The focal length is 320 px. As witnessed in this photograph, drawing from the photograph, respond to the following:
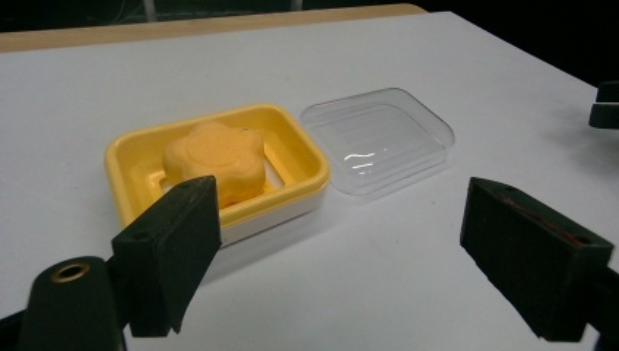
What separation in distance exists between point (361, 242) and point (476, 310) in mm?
83

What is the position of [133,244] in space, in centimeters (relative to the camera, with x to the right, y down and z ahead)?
(-3.4, 1.4, 6.2)

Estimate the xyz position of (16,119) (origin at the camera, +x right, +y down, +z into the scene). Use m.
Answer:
(-0.232, -0.045, 0.249)

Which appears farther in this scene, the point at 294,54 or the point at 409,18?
the point at 409,18

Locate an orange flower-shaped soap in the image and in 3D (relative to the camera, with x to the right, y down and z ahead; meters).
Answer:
(215,157), at (-0.057, -0.011, 0.190)

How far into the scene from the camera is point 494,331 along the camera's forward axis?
19.1cm

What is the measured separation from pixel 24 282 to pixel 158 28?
0.361 m

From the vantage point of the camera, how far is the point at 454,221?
246 millimetres

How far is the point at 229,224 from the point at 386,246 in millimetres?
109

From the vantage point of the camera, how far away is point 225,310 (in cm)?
17.7

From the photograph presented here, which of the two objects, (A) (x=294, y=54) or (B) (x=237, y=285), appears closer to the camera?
(B) (x=237, y=285)

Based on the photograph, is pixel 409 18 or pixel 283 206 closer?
pixel 283 206

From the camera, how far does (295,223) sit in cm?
22.3

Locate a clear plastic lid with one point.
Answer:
(380, 138)

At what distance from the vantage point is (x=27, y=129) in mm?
244

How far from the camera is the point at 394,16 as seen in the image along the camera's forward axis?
1.752 ft

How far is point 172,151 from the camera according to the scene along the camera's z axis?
19.2cm

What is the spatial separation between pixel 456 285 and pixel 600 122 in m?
0.257

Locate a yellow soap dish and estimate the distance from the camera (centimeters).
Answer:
(307,157), 22.8 centimeters

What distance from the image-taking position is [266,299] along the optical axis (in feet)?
0.604
